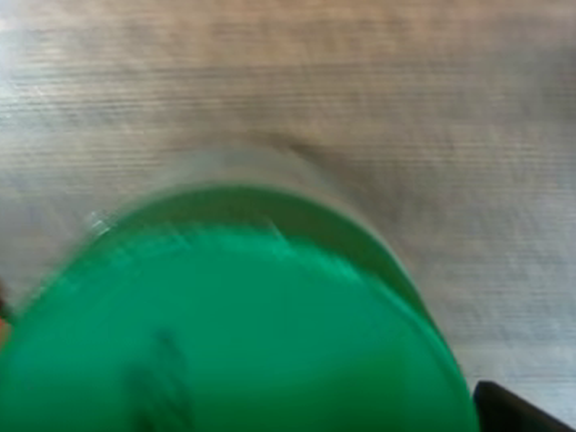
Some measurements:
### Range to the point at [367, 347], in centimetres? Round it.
7

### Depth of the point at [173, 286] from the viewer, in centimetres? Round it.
6

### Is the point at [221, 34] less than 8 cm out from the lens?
no

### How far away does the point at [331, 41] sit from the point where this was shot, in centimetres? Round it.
13

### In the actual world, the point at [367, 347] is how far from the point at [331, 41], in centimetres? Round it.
9

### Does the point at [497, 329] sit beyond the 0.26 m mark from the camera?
no

